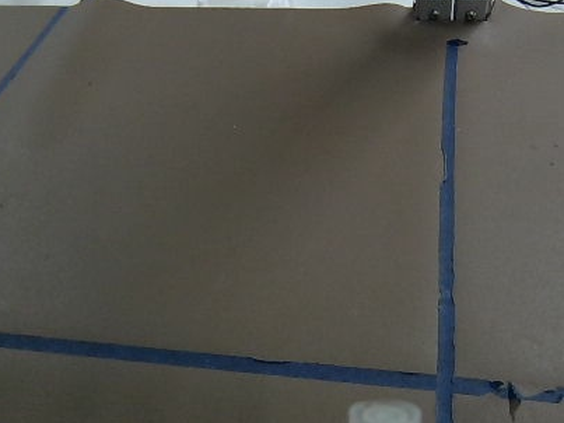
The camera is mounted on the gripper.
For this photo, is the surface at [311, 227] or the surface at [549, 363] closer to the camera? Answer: surface at [549, 363]
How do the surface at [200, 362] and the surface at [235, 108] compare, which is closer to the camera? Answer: surface at [200, 362]
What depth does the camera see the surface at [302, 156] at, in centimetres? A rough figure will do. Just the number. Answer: 49
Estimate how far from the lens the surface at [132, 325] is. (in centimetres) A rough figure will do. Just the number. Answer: 40
